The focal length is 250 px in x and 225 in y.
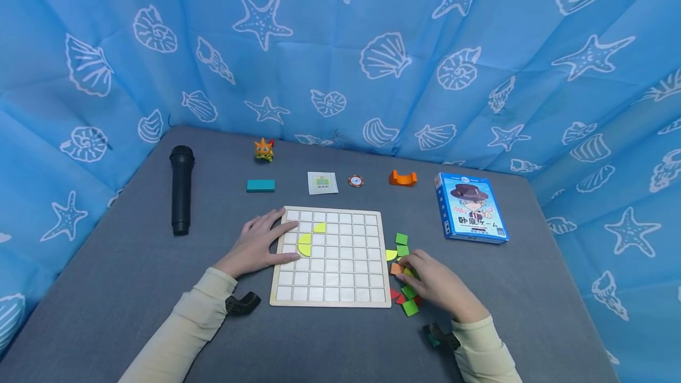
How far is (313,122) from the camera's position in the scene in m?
0.643

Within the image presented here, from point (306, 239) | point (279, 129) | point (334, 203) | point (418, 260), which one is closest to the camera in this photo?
point (418, 260)

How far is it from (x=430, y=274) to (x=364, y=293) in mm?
130

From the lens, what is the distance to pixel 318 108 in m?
0.595

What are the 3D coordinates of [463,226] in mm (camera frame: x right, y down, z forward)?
(281, 89, 559)

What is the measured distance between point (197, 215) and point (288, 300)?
277 millimetres

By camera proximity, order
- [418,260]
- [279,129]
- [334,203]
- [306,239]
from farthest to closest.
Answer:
[279,129]
[334,203]
[306,239]
[418,260]

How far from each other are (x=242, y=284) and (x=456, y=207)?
0.492 meters

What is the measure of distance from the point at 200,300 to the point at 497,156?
754 mm

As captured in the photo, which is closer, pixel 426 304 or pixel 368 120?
pixel 426 304

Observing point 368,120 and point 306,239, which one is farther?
point 368,120

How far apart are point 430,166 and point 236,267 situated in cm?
56.2

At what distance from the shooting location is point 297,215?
1.836ft

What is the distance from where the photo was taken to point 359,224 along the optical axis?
0.567m

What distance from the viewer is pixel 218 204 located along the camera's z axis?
0.562m

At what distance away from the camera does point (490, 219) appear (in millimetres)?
575

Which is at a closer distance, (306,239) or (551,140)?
(306,239)

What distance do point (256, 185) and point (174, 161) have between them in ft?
0.627

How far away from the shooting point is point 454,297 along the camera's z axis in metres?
0.396

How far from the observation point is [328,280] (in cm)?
48.6

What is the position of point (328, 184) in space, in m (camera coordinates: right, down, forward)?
(-0.018, -0.017, 0.621)

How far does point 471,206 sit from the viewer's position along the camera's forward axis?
1.943 ft

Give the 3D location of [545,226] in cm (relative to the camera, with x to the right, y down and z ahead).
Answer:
(51.7, 10.0, 62.3)
